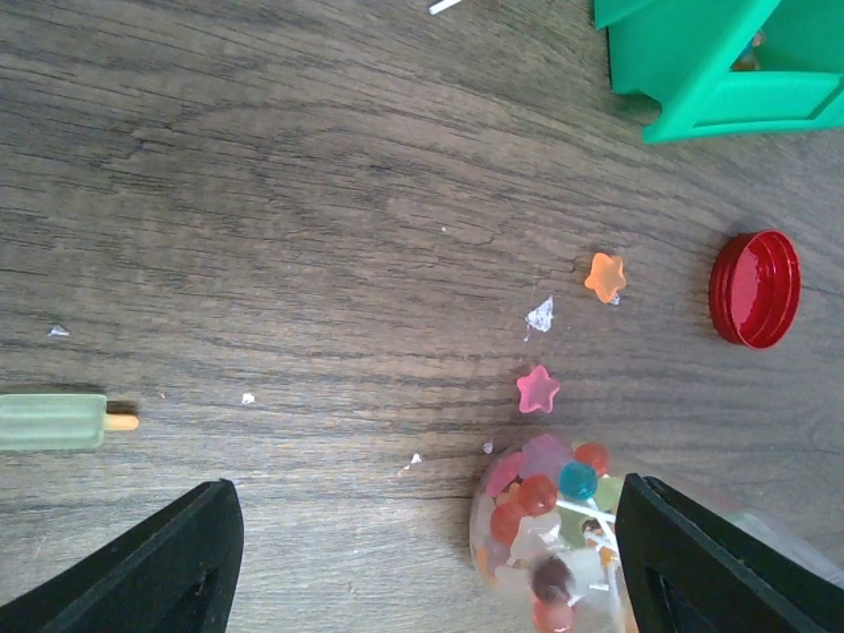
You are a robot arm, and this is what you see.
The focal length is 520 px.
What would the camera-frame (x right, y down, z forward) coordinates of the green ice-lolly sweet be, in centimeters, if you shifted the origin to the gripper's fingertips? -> -10.7, -0.7, 4.4
